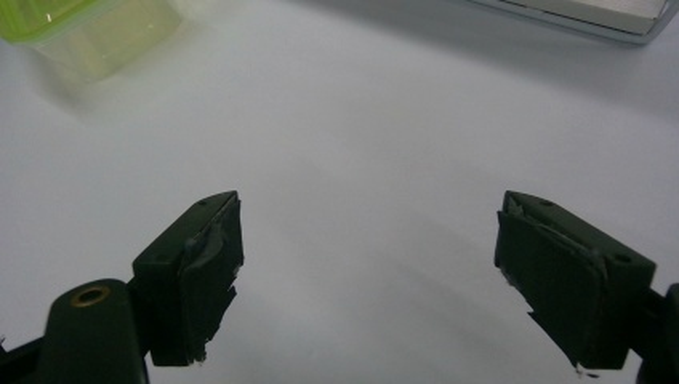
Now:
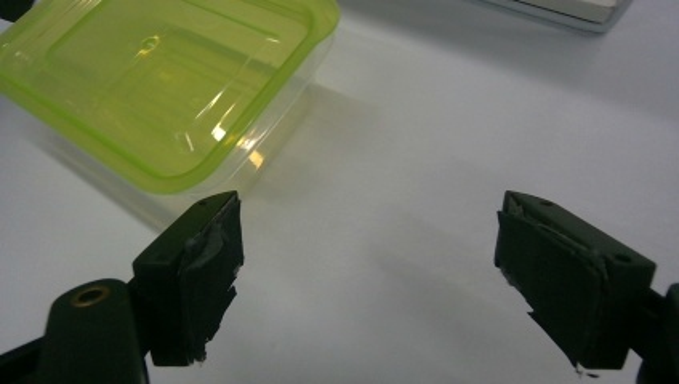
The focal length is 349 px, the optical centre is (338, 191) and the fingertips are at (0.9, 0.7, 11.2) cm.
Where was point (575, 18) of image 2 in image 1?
[612, 29]
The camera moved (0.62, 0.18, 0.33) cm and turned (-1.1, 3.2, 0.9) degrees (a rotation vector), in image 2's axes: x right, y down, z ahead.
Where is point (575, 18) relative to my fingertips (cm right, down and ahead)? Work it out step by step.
Match in image 1: (612, 29)
Lens distortion: small
With the camera's turn undone = (612, 29) rotated by (1.1, -3.2, -0.9) degrees = (582, 24)
Disparity in x = 582 - 575 = 7 px, too small to triangulate
Depth: about 18.8 cm
Right of the camera: about 12.9 cm
Down from the camera: about -9.4 cm
From the fingertips = (right, down, depth) - fingertips = (12.9, -9.4, 18.8) - (0.9, 0.7, 11.2) = (12.0, -10.1, 7.6) cm
Between the fingers? no
